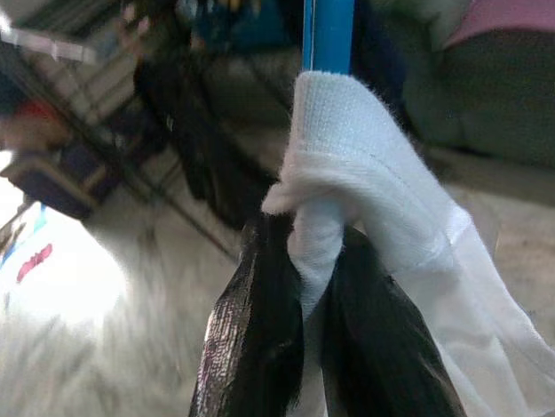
[INFO] the point at column 347, row 290 distance to camera: 62 mm.
[INFO] more distant: the point at column 539, row 306 or the point at column 396, row 186: The point at column 539, row 306.
[INFO] camera depth of the point at column 341, row 150: 64 mm.
[INFO] the point at column 370, row 264 depth: 65 mm.
